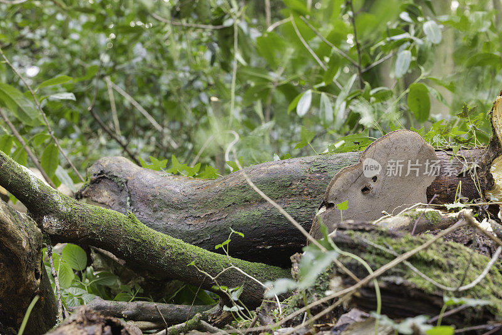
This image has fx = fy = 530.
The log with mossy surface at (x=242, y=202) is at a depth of 4.1 ft.
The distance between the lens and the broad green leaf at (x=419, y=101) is 5.3 ft.
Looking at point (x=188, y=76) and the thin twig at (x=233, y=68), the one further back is point (x=188, y=76).
